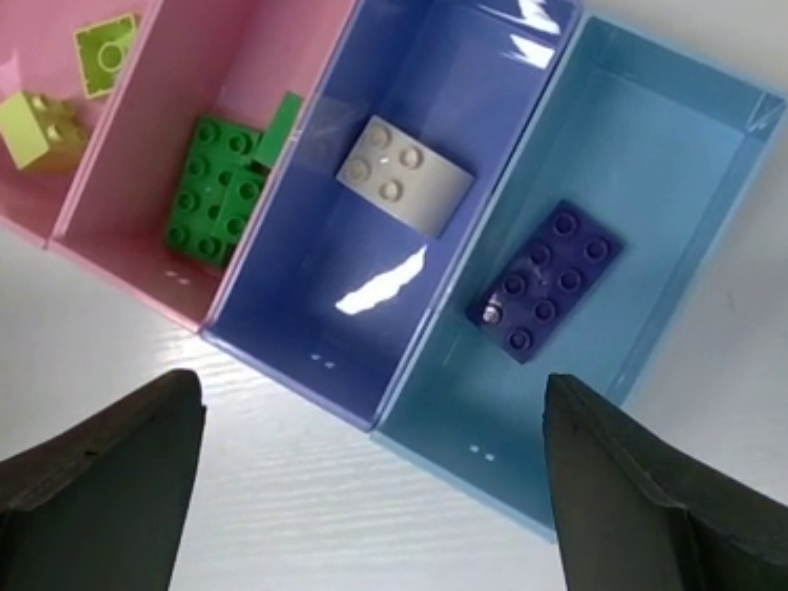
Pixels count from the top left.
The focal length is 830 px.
If a text caption were centered exactly between the green lego @ (x=104, y=41) and the dark blue lego @ (x=566, y=255), on which side of the caption would the green lego @ (x=104, y=41) be: right or left?
[A] left [B] right
[A] left
Once the image is turned upside down by a half-turn rotation, is the green lego @ (x=104, y=41) on the left or right of the dark blue lego @ (x=566, y=255)?
[A] left [B] right
[B] right
